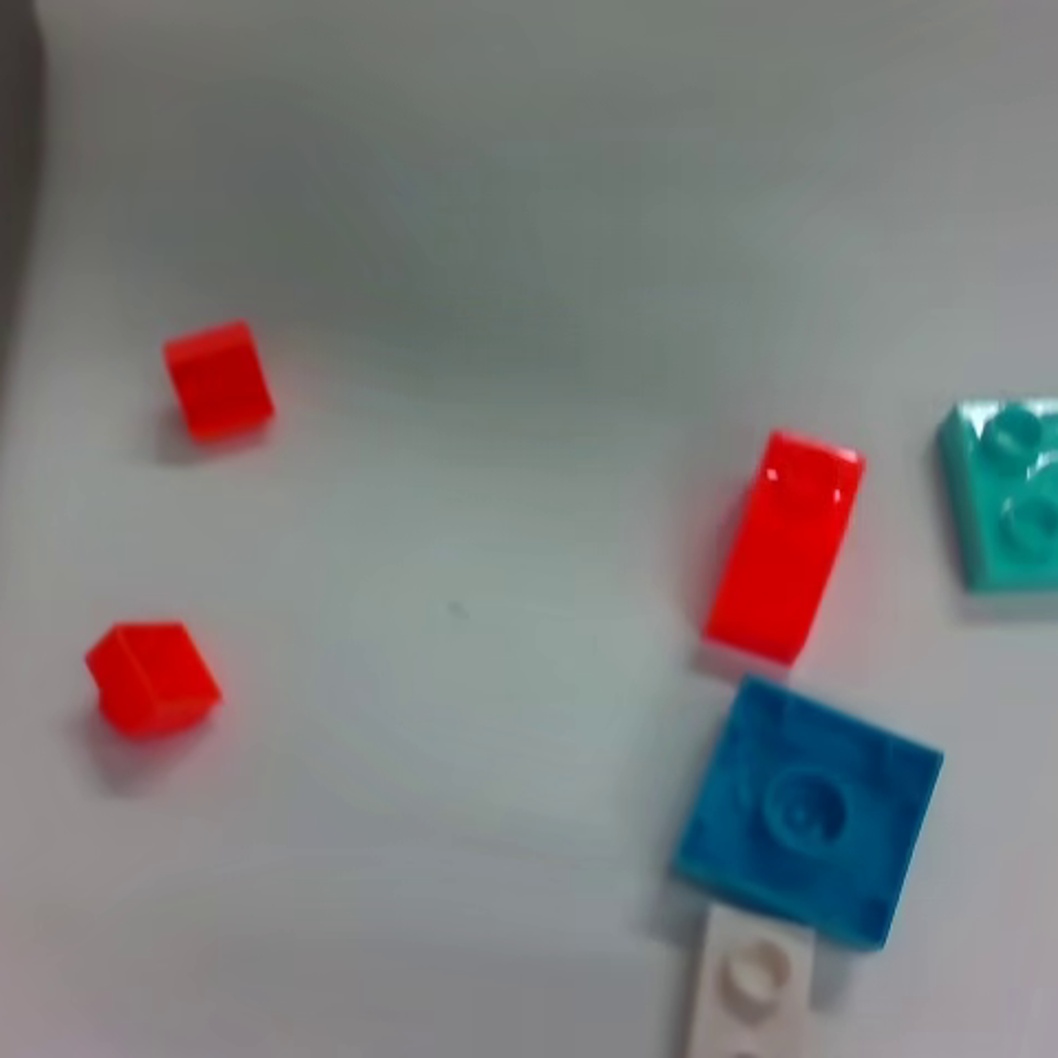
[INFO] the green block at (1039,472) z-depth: 22 cm
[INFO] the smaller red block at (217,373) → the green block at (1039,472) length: 14 cm
